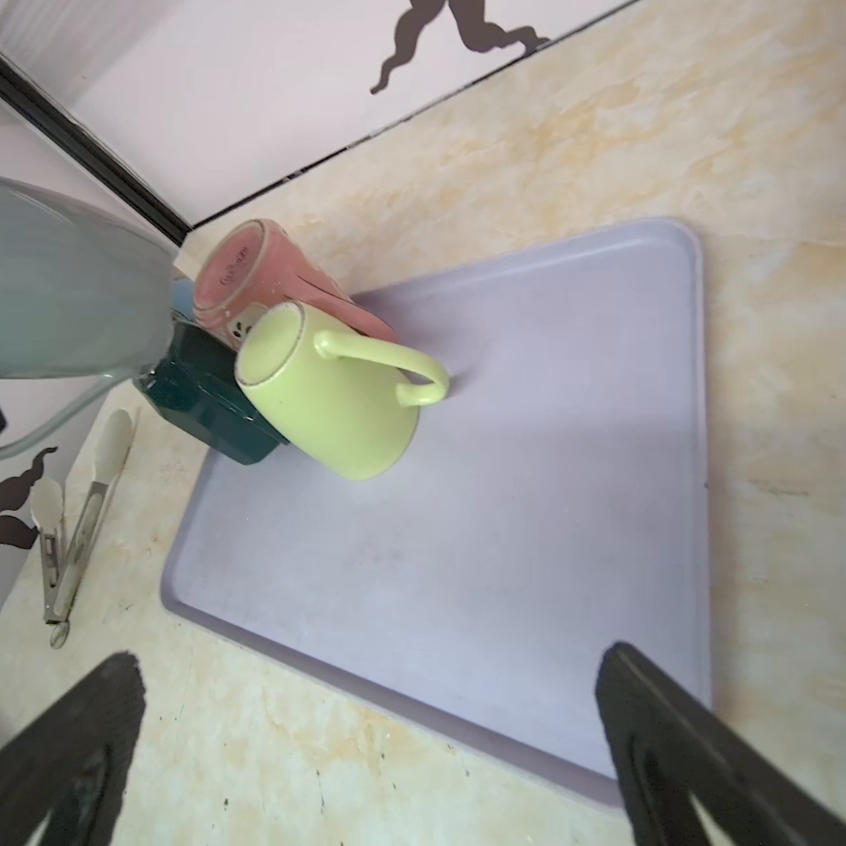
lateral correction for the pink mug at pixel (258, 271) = left
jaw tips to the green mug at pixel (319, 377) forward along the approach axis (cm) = 18.5
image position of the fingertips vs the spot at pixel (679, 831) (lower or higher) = higher
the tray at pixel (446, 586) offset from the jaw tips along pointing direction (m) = 0.131
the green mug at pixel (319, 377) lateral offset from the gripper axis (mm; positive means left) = 31
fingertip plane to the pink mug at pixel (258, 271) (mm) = 249
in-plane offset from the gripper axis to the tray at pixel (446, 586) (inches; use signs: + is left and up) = -1.6, -4.4
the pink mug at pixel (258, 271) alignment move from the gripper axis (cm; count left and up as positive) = 7.6, 2.4
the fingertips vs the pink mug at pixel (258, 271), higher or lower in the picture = lower
